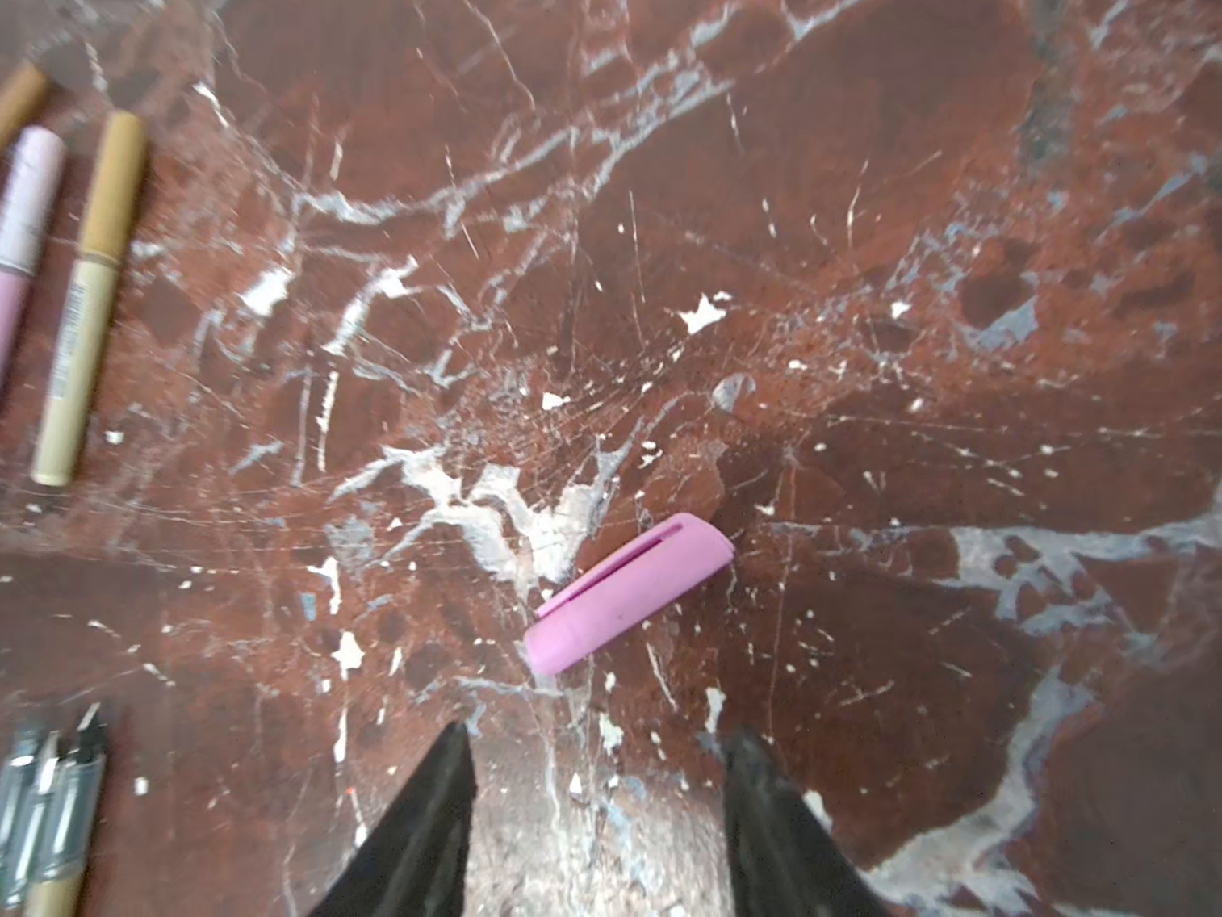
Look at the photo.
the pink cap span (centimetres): 5.8
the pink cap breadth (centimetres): 1.8
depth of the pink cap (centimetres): 14.0
